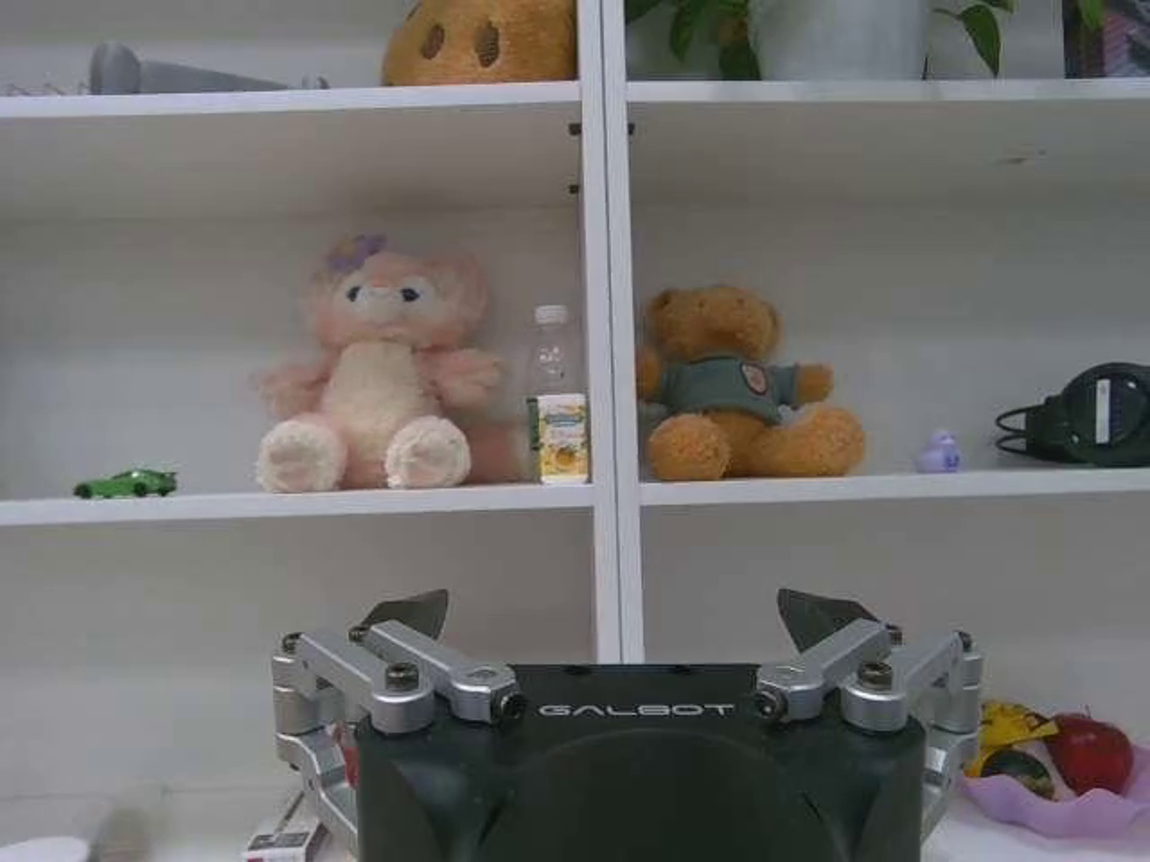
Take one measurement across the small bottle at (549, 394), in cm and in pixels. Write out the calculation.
Real span ≈ 5.1 cm
Opposite edges: (529, 396), (584, 393)
Apparent span = √((584 − 529)² + (396 − 393)²) = 55 px
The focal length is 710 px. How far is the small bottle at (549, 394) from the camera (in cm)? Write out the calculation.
Depth = focal length × real span ÷ apparent span = 710 × 5.1 ÷ 55 = 65.8 cm
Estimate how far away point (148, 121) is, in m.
0.600
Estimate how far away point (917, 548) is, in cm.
83.8
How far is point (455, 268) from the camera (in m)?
0.761
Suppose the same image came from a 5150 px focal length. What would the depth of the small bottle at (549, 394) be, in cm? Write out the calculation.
Depth = focal length × real span ÷ apparent span = 5150 × 5.1 ÷ 55 = 477.5 cm
